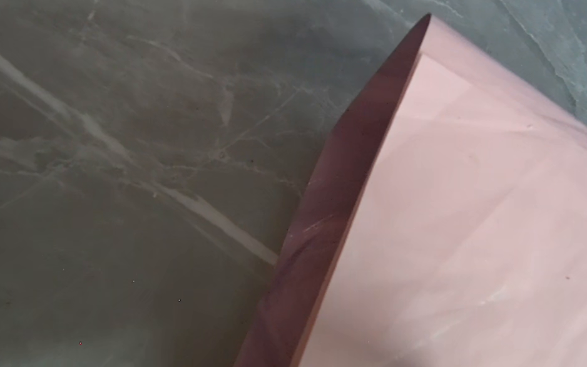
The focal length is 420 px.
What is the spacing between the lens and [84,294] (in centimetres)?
15.3

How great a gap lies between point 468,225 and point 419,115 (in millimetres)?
27

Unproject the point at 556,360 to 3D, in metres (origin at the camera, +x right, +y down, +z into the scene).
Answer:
(0.063, 0.039, 0.093)

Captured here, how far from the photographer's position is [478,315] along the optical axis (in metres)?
0.09

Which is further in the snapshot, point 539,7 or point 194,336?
point 539,7

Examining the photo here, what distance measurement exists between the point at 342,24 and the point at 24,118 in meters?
0.13

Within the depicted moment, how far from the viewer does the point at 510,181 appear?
0.10 meters

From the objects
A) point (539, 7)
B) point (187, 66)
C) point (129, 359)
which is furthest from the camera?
point (539, 7)

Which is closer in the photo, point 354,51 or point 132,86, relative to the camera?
point 132,86

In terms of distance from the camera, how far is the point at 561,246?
0.324 ft

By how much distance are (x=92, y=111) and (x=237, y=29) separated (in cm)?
6.4

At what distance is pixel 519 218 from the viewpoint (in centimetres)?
9.7

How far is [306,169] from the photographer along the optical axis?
0.18 meters

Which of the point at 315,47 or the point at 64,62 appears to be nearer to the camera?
the point at 64,62

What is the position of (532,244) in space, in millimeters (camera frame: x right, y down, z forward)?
(58, 14, 96)

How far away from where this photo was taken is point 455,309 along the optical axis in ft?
0.29

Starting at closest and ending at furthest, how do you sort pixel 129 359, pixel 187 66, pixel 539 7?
pixel 129 359
pixel 187 66
pixel 539 7

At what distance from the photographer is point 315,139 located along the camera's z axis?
182 millimetres

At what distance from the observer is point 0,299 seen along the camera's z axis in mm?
148

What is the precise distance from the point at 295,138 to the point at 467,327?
111 millimetres

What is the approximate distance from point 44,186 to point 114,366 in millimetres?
63

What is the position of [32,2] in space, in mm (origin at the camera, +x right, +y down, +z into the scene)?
(-93, -61, 167)

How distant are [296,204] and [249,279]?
0.03 metres
